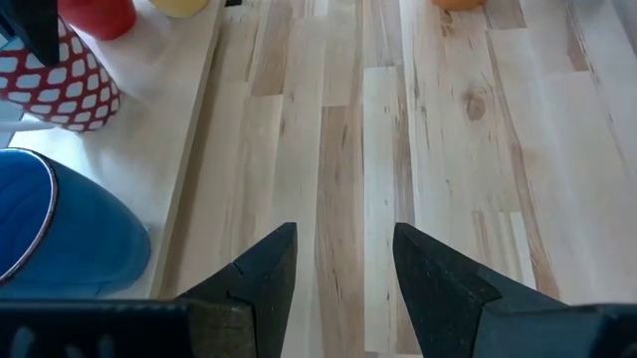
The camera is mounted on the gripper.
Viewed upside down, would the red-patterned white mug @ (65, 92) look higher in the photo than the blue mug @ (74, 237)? No
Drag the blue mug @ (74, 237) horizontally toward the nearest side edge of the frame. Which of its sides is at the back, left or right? Right
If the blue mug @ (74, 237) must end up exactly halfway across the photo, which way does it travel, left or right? Right
